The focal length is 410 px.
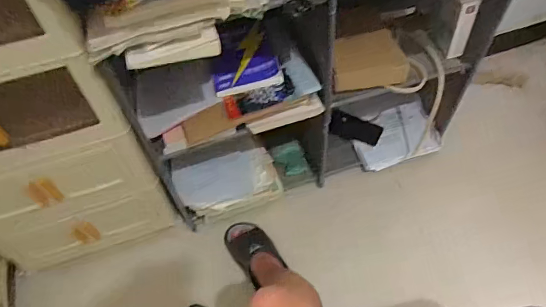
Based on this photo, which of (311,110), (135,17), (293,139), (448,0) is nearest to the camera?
(135,17)

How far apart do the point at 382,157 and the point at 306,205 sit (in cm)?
25.6

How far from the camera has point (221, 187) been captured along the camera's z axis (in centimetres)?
104.0

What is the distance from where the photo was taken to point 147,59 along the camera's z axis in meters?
0.611

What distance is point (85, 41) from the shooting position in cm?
61.1

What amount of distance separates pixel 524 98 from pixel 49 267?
1478 mm

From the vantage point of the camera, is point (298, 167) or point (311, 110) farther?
point (298, 167)

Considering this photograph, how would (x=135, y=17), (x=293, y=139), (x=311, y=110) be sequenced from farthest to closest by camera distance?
1. (x=293, y=139)
2. (x=311, y=110)
3. (x=135, y=17)

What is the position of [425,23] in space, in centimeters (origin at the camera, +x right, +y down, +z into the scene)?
(37.3, -31.7, 100.6)

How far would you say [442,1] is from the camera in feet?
3.196

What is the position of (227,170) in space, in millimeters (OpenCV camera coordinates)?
(-113, 43, 1036)

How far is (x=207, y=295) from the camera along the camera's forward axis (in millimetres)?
1123

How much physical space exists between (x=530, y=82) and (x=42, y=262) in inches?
59.49

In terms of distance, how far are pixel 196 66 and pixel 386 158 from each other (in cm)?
60.8

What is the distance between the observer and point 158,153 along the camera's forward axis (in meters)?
0.840

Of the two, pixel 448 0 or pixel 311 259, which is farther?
pixel 311 259

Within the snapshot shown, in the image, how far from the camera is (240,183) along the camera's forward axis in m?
1.046

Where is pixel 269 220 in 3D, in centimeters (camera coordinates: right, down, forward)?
(-0.9, 18.7, 114.5)

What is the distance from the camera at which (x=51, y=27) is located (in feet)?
1.859

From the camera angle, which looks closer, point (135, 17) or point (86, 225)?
point (135, 17)

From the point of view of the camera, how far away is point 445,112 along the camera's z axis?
1.145 meters

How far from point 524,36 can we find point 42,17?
4.867 ft

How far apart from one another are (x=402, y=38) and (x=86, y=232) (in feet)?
3.019
